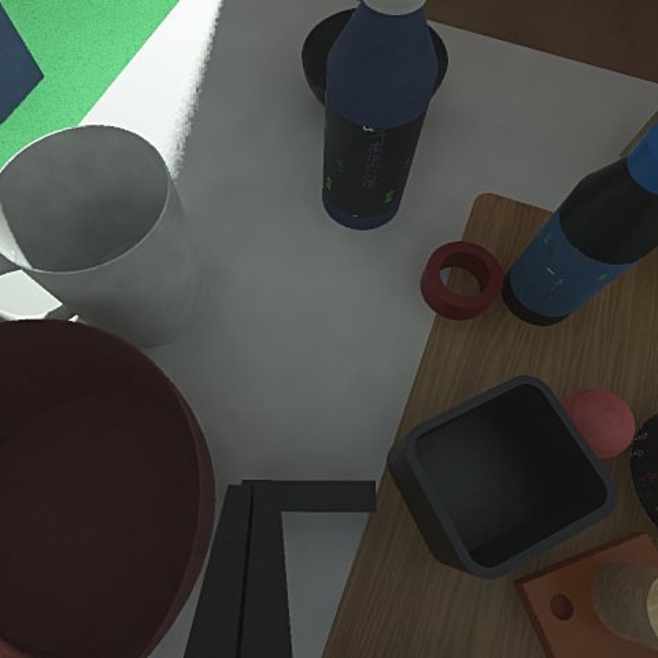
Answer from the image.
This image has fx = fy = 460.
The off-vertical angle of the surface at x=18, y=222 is 1 deg.
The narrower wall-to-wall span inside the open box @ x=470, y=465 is 63 millimeters.
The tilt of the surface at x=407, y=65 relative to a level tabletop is 63 deg.
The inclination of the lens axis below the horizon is 68 deg.
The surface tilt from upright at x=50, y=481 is 90 deg.
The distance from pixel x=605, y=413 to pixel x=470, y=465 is 75 millimeters.
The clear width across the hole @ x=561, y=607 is 12 millimeters.
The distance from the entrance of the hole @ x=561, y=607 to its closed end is 8 millimeters.
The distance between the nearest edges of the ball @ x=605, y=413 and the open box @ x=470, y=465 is 12 millimeters.
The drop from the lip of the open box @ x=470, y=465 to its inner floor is 51 millimeters.
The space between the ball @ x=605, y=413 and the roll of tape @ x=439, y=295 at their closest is 69 millimeters.
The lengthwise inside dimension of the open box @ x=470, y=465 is 72 millimeters.
